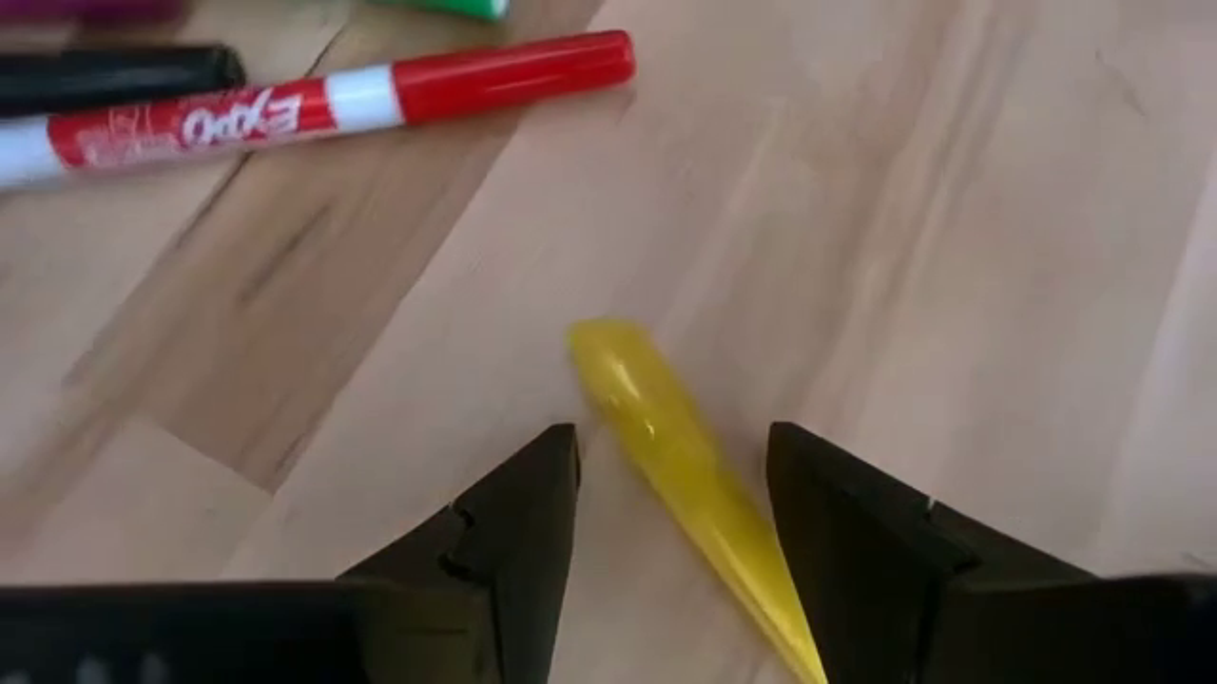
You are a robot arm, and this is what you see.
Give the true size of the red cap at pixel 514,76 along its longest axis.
about 0.045 meters

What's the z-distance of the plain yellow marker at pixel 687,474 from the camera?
about 0.107 meters

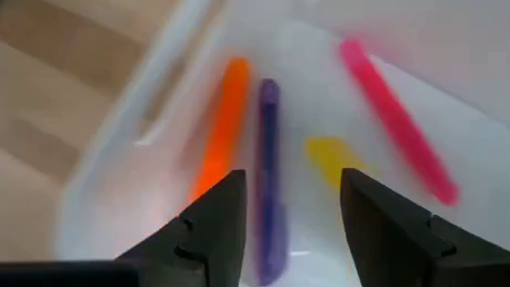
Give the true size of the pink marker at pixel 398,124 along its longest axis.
about 0.094 meters

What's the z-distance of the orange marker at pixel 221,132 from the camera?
about 0.160 meters

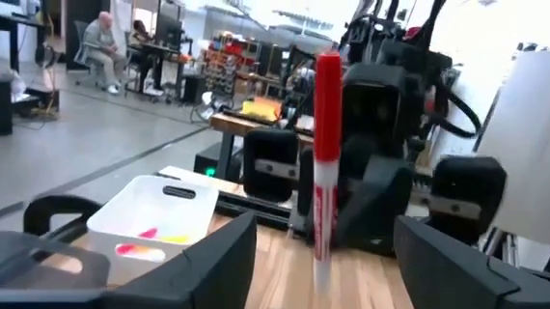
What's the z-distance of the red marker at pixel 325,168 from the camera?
about 0.140 meters

